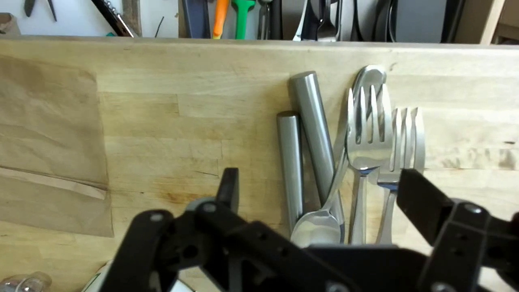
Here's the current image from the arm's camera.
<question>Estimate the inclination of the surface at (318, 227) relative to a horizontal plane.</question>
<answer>11 degrees.</answer>
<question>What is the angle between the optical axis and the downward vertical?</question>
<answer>29 degrees.</answer>
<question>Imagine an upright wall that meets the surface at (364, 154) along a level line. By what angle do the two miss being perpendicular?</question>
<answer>5 degrees.</answer>
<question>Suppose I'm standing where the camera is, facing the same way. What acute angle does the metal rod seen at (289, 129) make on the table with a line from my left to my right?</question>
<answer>83 degrees.</answer>
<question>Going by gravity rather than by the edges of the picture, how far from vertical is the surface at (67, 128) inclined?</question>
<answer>90 degrees.</answer>
